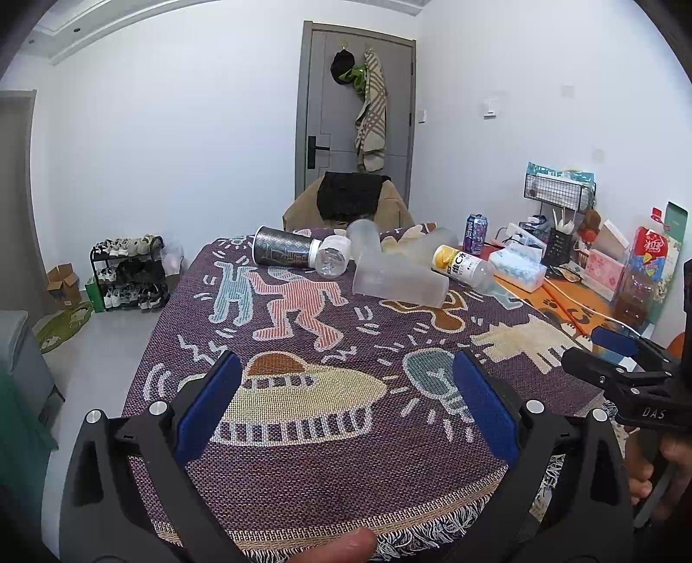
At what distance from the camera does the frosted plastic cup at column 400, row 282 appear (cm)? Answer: 43.2 centimeters
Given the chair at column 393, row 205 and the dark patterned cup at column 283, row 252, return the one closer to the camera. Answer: The dark patterned cup
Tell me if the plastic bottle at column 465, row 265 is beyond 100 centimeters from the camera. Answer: No
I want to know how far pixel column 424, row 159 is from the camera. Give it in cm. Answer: 175.2 centimeters
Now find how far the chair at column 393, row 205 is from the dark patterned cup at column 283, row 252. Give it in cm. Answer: 67.8 centimeters
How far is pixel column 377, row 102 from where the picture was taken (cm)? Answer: 154.1 centimeters
